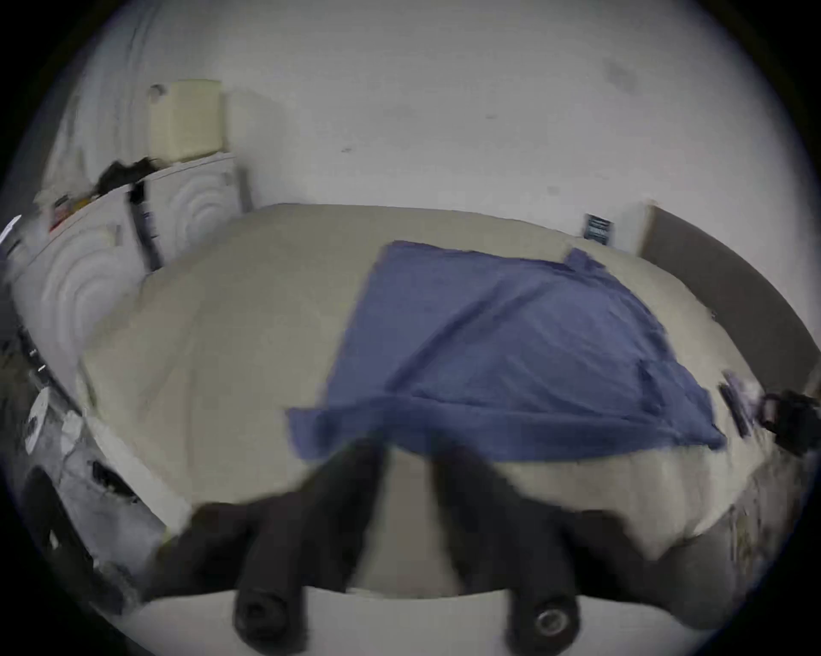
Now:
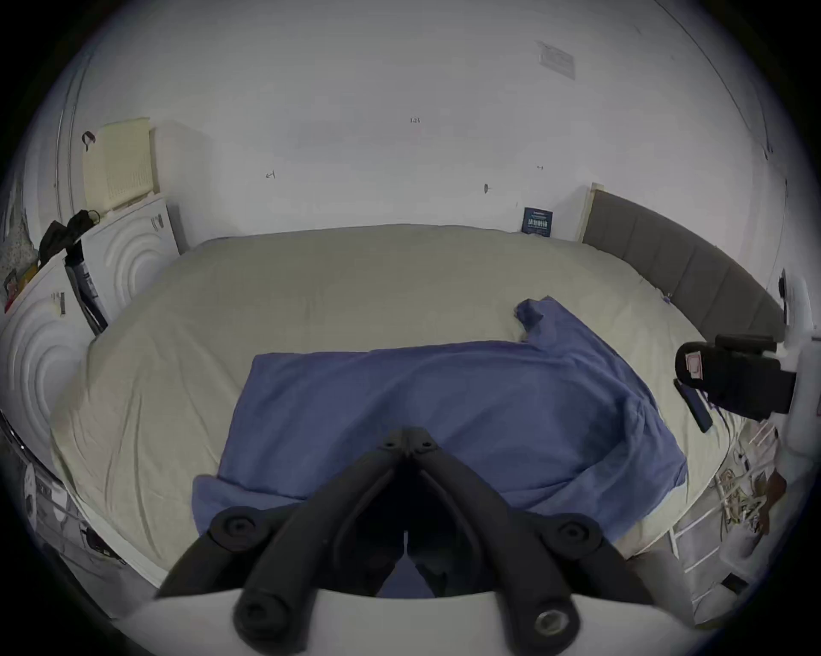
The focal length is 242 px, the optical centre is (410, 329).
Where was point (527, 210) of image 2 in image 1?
[588, 217]
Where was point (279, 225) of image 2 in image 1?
[349, 199]
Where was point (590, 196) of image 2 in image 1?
[647, 212]
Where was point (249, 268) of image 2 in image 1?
[328, 227]
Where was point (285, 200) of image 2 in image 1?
[359, 176]
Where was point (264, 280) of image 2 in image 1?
[348, 237]
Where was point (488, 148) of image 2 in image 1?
[557, 153]
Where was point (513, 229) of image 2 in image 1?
[575, 233]
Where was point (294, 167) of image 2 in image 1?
[372, 145]
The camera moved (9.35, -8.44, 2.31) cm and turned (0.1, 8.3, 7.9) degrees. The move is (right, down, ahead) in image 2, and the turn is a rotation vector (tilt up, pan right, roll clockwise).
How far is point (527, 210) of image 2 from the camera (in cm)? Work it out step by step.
Same point in image 1: (588, 217)
Lens distortion: too large to triangulate
Depth: about 102.1 cm
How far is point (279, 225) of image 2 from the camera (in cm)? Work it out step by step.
Same point in image 1: (349, 199)
Lens distortion: too large to triangulate
Depth: about 96.9 cm
